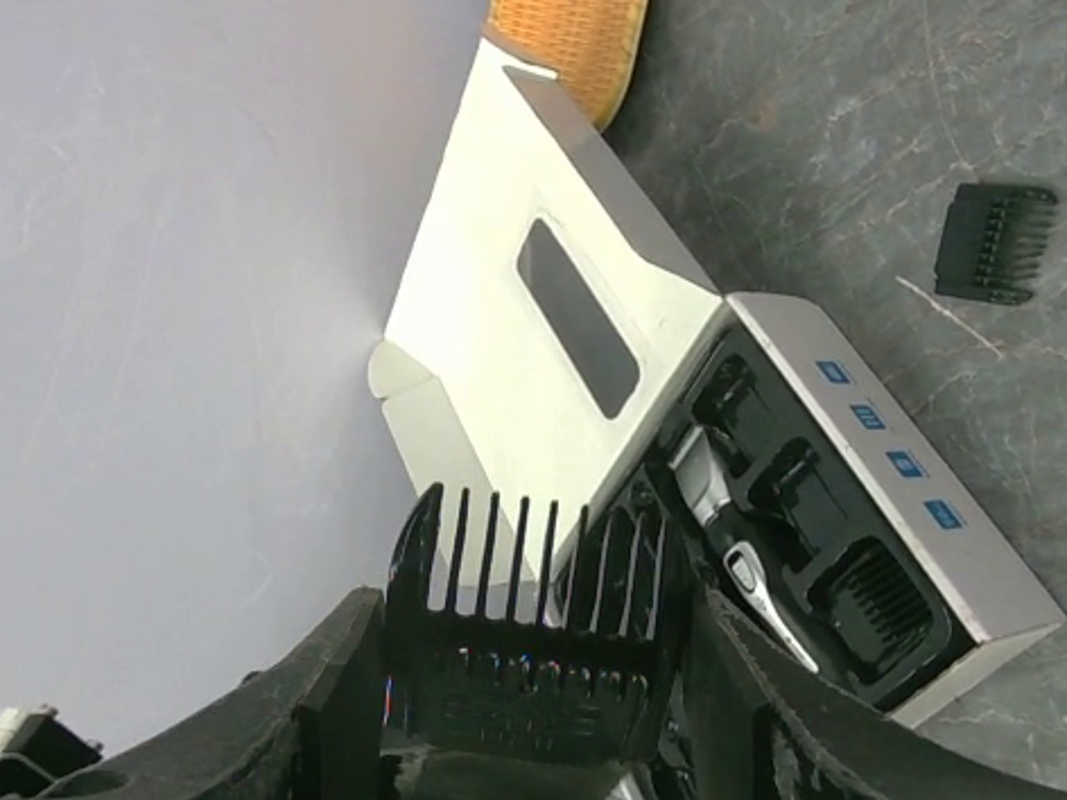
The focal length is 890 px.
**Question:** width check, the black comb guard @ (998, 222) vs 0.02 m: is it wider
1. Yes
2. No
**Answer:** 1

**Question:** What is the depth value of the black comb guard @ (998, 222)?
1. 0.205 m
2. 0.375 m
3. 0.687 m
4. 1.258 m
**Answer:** 2

